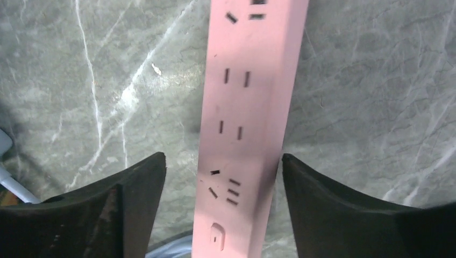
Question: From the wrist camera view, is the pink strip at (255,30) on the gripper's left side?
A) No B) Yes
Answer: A

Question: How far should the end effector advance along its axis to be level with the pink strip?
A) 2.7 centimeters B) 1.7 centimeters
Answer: B

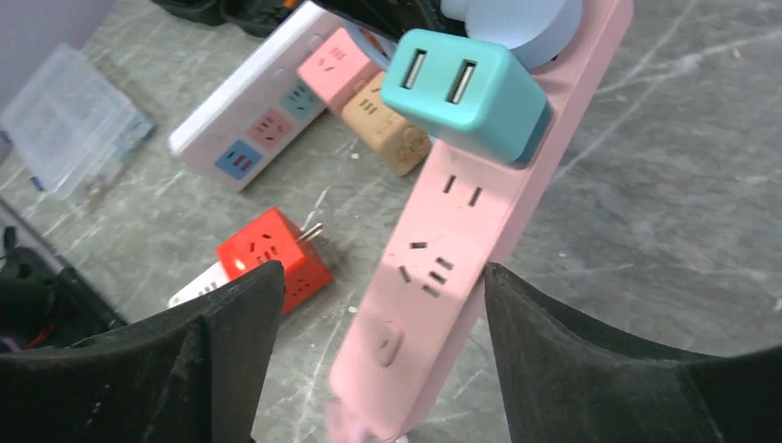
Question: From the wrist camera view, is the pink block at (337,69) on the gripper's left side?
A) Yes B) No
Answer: A

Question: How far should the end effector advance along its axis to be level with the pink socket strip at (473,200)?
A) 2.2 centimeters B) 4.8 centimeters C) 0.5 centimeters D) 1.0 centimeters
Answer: A

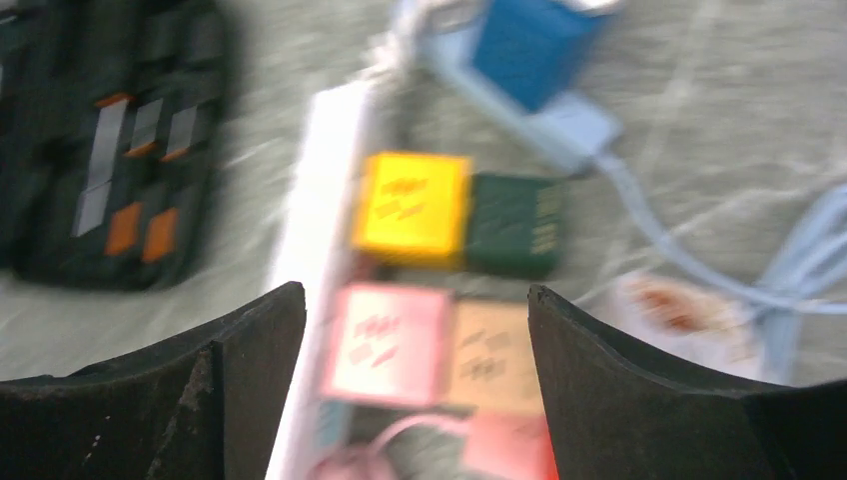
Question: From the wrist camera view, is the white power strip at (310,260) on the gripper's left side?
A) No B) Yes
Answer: B

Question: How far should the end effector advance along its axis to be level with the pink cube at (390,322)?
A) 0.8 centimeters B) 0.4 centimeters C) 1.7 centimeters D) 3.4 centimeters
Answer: D

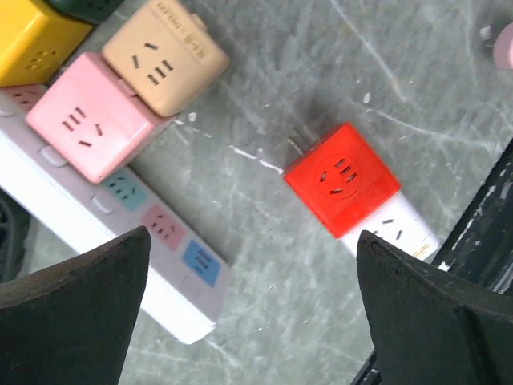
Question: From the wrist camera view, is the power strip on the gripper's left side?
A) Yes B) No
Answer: A

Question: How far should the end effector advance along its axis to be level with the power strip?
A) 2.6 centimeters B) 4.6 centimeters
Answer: B

